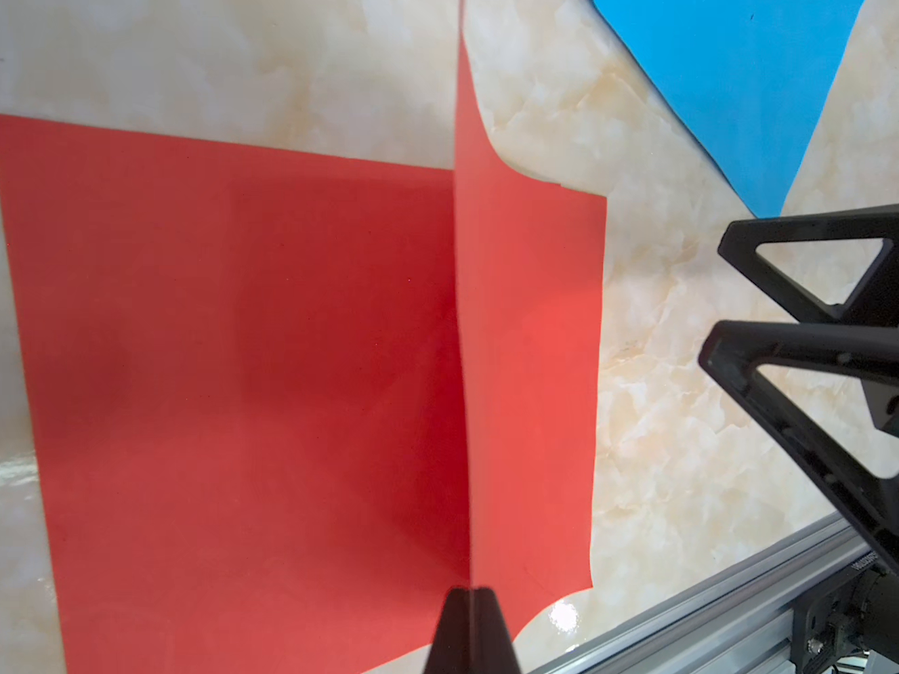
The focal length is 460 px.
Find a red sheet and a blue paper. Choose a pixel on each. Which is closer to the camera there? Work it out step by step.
Red sheet: at (237, 284), depth ≈ 15.1 cm
Blue paper: at (734, 33), depth ≈ 25.2 cm
Depths: 15.1 < 25.2
Closer: red sheet
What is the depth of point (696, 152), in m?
0.25
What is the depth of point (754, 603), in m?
0.33
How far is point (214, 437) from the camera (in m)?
0.15
